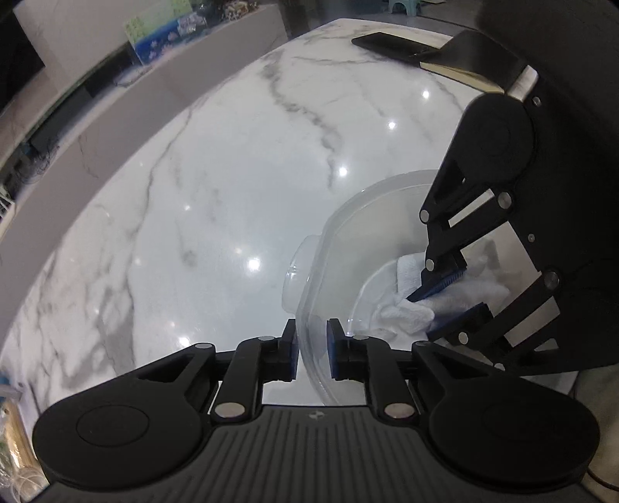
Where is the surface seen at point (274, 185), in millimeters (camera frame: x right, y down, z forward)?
(-32, -59, 228)

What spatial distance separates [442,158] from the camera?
0.211 metres

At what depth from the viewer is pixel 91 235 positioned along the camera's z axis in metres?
0.259

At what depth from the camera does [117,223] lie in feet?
0.834

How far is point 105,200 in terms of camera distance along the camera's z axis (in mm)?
282

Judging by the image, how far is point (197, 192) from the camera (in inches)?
9.64

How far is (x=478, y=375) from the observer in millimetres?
71

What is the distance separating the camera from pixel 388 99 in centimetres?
26.0

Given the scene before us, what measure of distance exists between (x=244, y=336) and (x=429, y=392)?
128mm

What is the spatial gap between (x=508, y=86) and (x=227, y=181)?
321 millimetres

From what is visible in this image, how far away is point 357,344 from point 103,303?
0.234 meters

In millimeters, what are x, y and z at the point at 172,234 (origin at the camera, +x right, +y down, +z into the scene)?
(-121, -21, 227)

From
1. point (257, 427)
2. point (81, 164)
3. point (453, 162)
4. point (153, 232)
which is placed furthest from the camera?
point (81, 164)

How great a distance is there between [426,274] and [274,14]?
1.389 meters

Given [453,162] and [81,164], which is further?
[81,164]

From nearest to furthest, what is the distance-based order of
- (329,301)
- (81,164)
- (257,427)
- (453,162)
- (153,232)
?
1. (257,427)
2. (453,162)
3. (329,301)
4. (153,232)
5. (81,164)

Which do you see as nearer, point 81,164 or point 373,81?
point 373,81

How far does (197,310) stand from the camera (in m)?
0.190

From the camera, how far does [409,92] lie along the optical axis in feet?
0.855

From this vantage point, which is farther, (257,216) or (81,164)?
(81,164)

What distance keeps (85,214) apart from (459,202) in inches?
15.52

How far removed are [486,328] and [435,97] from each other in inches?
9.78

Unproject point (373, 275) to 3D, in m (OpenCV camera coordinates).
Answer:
(0.036, 0.010, 0.173)
